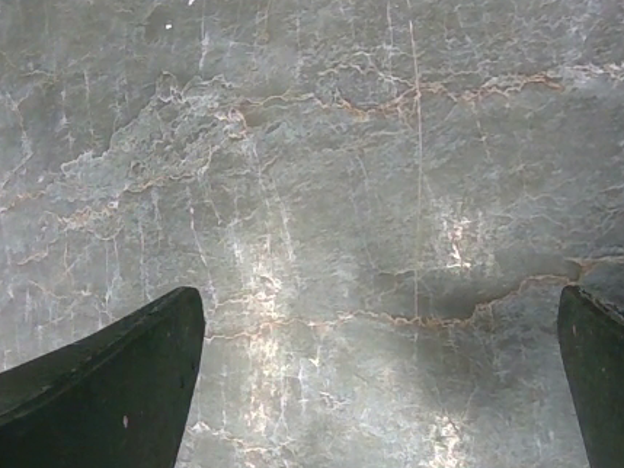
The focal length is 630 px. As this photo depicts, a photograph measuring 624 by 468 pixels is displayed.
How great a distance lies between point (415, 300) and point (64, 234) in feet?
0.516

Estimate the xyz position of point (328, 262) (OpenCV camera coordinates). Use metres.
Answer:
(0.005, 0.008, 0.190)

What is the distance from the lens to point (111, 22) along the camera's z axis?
0.813 ft

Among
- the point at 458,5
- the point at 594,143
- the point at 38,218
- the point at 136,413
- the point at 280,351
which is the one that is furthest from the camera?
the point at 38,218

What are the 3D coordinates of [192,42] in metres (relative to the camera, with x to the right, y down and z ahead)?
(-0.040, -0.066, 0.223)

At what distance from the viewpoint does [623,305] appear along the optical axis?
0.461ft

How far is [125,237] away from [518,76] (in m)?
0.155

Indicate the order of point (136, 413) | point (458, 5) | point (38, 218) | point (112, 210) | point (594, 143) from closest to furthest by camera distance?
1. point (136, 413)
2. point (594, 143)
3. point (458, 5)
4. point (112, 210)
5. point (38, 218)

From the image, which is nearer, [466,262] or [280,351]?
[466,262]

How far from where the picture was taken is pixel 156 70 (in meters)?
0.233

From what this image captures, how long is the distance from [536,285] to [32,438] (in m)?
0.115

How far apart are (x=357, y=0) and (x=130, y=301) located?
136mm

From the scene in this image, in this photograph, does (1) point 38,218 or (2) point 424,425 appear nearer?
(2) point 424,425

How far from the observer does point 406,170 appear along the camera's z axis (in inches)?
6.86

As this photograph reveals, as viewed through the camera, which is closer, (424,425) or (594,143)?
(594,143)

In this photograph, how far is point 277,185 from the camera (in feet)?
0.659

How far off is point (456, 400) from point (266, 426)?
0.067 metres

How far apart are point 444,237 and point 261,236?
2.51 inches

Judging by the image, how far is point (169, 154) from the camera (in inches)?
9.01

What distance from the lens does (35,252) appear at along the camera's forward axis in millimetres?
275

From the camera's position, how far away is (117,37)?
24.5 centimetres

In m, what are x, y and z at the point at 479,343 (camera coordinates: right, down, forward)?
(0.044, 0.029, 0.162)

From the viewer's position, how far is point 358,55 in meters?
0.183
